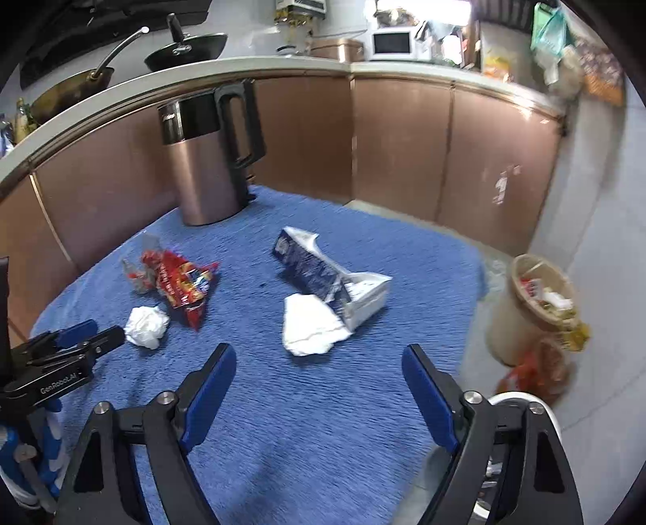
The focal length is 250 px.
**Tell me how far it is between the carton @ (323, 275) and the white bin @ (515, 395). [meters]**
~0.428 m

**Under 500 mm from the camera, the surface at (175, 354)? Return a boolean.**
True

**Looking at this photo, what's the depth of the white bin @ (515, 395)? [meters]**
I'd estimate 0.316 m.

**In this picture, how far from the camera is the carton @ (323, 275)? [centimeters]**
24.5 cm, roughly.

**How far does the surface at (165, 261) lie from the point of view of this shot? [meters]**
Roughly 0.225 m.

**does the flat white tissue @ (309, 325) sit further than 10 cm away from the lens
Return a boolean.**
True

